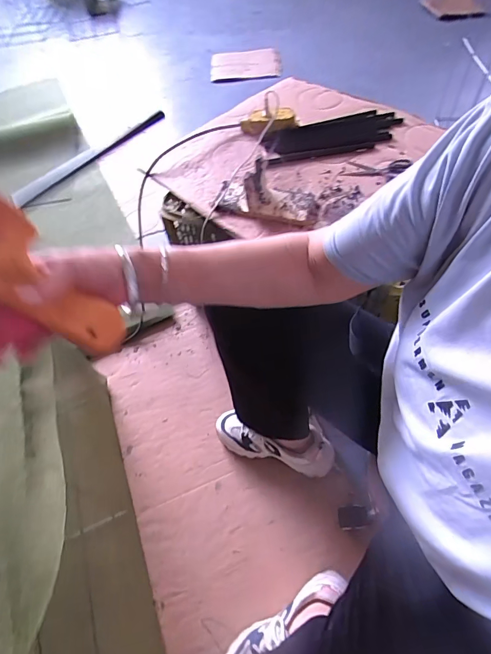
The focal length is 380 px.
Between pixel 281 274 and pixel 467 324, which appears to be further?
pixel 281 274

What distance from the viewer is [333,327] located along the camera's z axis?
0.661m

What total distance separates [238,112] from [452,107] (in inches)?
36.16

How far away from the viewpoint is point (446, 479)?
304 mm

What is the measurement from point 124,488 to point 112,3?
8.688 ft

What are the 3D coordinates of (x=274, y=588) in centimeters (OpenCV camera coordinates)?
(5.5, 48.4, 72.7)

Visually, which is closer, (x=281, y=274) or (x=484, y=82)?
(x=281, y=274)

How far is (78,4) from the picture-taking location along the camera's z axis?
2063 millimetres

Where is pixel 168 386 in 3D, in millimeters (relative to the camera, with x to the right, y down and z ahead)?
(-189, 146, 963)

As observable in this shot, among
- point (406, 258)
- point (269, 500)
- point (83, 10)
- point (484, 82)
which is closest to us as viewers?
point (406, 258)

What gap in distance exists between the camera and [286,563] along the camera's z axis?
74.5 cm

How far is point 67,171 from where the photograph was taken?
35.5 centimetres

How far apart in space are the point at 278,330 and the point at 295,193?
0.304 metres

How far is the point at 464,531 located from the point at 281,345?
1.371 feet

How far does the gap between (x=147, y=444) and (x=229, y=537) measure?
0.266 metres

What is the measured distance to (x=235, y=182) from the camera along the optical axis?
831mm

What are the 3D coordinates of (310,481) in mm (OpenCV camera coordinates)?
(138, 323, 811)

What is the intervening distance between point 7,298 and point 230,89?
175.1cm

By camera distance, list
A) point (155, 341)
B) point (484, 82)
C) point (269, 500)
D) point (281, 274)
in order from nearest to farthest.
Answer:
point (281, 274)
point (269, 500)
point (155, 341)
point (484, 82)

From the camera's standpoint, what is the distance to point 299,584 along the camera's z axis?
722 millimetres

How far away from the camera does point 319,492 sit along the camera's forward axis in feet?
2.616

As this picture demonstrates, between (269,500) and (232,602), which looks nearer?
(232,602)

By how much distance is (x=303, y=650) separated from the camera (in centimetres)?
54.3
